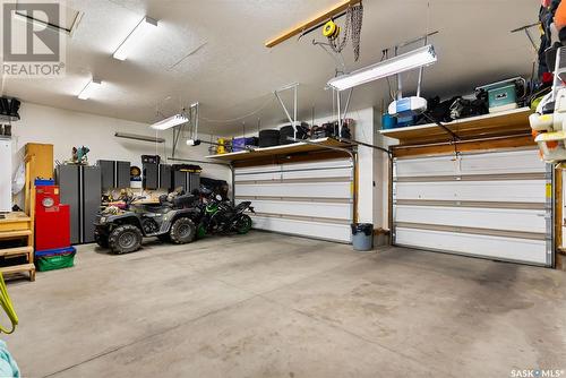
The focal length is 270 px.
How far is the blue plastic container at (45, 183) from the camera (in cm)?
401.0
